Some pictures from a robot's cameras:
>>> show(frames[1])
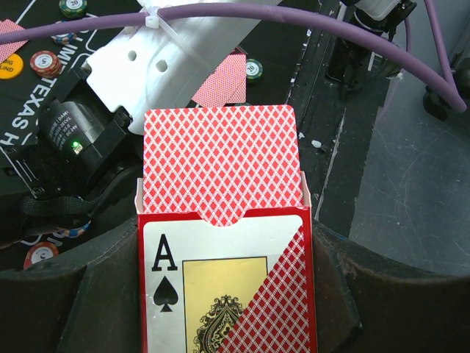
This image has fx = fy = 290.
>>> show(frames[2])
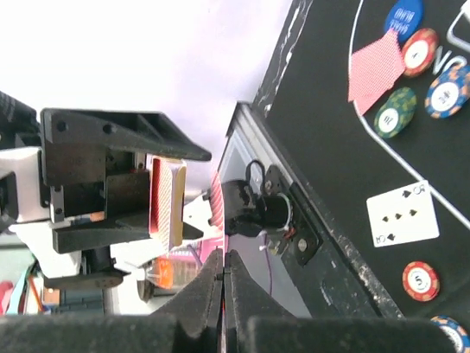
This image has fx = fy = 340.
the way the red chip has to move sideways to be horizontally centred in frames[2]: left.
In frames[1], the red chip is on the left.
